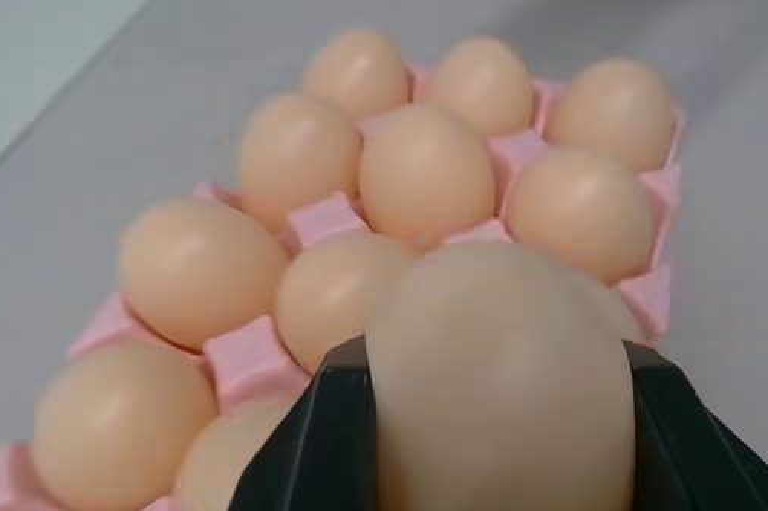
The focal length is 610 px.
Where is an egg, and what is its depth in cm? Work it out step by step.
Pixel: (121, 415)
Endpoints: (67, 507), (164, 346)
Apparent size = sqrt((164 - 67)^2 + (507 - 346)^2) = 188 px
Physical size ≈ 3.9 cm
Depth = focal length * physical size / apparent size = 610 * 3.9 / 188 = 12.7 cm
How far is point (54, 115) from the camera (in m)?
0.269
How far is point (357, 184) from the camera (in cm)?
18.2
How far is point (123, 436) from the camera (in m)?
0.123
